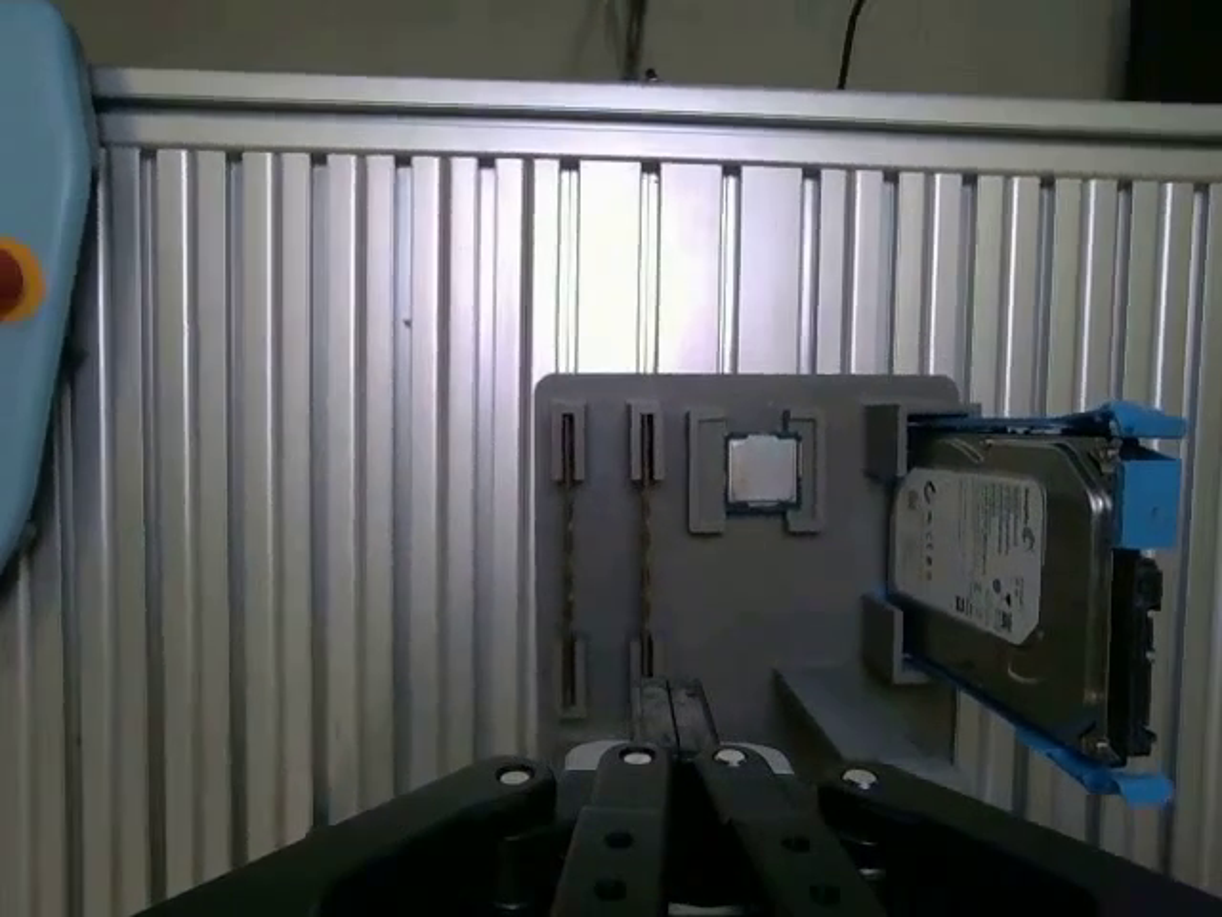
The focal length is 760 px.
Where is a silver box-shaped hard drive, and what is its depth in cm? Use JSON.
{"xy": [1005, 553], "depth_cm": 26.9}
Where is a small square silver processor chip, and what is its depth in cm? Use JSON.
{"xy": [764, 469], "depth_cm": 35.3}
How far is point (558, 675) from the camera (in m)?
0.351
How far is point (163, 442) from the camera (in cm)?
36.0
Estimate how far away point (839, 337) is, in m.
0.371
